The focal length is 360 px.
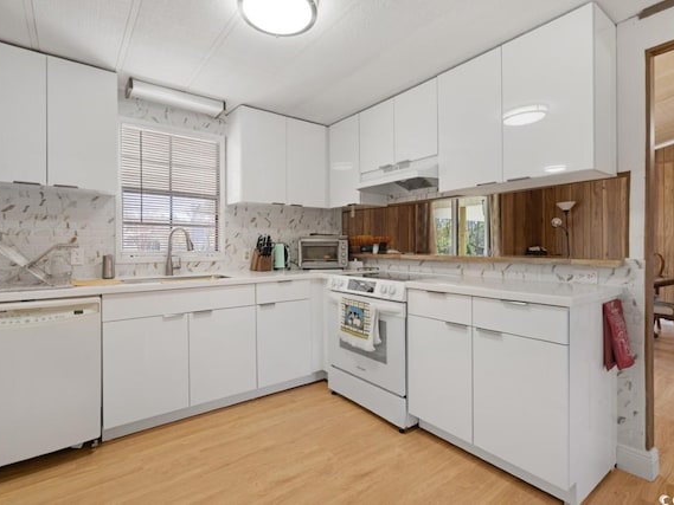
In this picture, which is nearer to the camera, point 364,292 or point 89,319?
point 89,319

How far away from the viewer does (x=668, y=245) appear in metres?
5.51

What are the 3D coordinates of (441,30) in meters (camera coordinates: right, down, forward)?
(0.59, -1.27, 2.08)

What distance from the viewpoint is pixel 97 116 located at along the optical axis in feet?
7.70

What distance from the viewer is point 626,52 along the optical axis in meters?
1.98

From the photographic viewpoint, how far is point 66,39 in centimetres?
205

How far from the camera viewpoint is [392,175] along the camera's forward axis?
2.90 metres

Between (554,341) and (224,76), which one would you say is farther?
(224,76)

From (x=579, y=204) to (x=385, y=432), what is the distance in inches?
71.9

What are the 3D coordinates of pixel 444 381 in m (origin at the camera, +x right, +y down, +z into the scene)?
(0.62, 0.75, 2.10)

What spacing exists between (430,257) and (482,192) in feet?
2.21

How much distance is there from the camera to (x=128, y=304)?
85.1 inches

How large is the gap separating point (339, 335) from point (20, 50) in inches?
109

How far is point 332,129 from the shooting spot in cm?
356

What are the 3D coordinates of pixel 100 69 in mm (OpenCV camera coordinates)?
(-1603, -1241, 2364)

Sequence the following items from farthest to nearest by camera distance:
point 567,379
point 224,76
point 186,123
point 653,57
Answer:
point 186,123
point 224,76
point 653,57
point 567,379

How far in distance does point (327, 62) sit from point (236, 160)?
1170mm

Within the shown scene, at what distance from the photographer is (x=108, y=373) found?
2.10 meters

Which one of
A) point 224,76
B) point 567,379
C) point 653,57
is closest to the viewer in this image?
point 567,379

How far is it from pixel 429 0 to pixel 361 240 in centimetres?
211

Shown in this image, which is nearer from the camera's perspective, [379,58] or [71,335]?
[71,335]

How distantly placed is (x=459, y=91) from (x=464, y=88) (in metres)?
0.04

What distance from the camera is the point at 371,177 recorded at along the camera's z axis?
313cm
